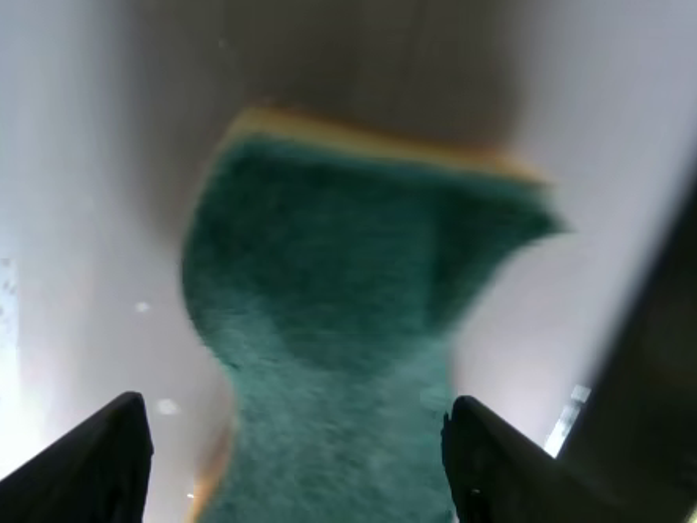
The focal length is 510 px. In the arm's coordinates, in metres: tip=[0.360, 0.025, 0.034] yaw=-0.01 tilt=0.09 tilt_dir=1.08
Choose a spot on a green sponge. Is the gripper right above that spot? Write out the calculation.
Green sponge: pixel (351, 240)
Spot straight below the gripper: (292, 380)
Gap right in the picture ≈ 0.010 m
Gap up in the picture ≈ 0.033 m
Picture right, in the arm's axes = (cos(yaw), sin(yaw)) = (cos(-0.01), sin(-0.01)) = (1.000, -0.010)
Picture up, in the arm's axes = (-sin(yaw), cos(yaw)) = (0.010, 1.000)
Move = gap right × picture right + gap up × picture up = 0.010 × (1.000, -0.010) + 0.033 × (0.010, 1.000) = (0.010, 0.033) m
Target = tip + move = (0.360, 0.025) + (0.010, 0.033) = (0.370, 0.058) m
Distance to move = √(0.010² + 0.033²) = 0.034 m
Lined up (within 0.02 m)? 0.034 ≥ 0.02, so no
